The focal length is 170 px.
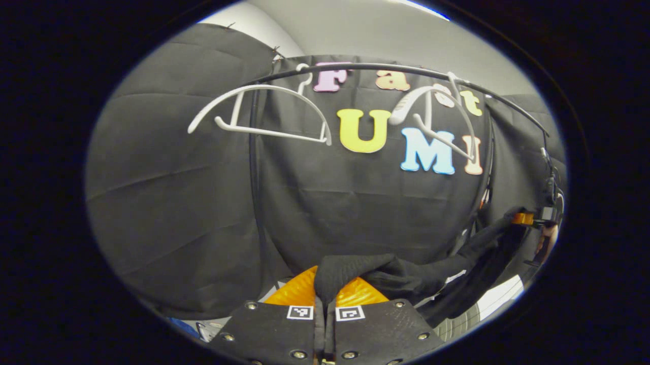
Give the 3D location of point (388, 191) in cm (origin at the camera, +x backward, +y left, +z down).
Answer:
(-78.3, -32.5, 3.9)

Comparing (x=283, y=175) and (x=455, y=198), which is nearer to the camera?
(x=455, y=198)

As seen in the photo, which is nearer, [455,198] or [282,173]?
[455,198]

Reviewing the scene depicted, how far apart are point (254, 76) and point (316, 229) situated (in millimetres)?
1302

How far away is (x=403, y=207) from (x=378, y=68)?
722 mm

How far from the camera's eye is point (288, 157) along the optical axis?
0.967m

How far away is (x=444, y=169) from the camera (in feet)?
2.264

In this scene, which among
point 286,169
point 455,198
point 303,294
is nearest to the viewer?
point 303,294

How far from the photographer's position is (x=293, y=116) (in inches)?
39.61

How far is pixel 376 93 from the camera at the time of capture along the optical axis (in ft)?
2.670

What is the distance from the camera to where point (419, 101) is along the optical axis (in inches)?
28.43

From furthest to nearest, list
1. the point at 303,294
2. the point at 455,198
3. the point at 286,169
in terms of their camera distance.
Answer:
1. the point at 286,169
2. the point at 455,198
3. the point at 303,294

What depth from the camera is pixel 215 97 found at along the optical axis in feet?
2.001

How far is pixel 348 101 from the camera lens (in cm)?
88.0

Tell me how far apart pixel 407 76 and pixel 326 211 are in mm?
1126

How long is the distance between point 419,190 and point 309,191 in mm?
611

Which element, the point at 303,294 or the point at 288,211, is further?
the point at 288,211

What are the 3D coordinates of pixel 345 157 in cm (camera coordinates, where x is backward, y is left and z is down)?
(-86.9, -11.5, -16.6)

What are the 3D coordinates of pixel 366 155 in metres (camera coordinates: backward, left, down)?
(-0.828, -0.225, -0.174)

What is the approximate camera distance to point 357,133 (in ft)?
2.829

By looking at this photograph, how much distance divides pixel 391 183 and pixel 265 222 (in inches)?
32.97

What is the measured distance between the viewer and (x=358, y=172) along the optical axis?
84.2 centimetres

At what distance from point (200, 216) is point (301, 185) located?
0.608 metres
